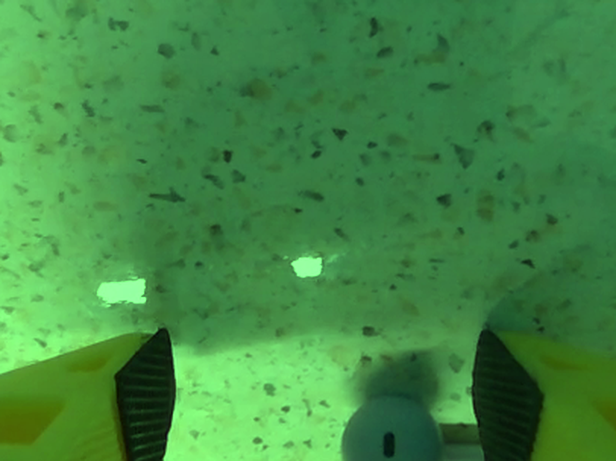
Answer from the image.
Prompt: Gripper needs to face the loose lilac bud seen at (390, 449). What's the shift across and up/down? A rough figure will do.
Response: Right 1 centimetre, down 1 centimetre.

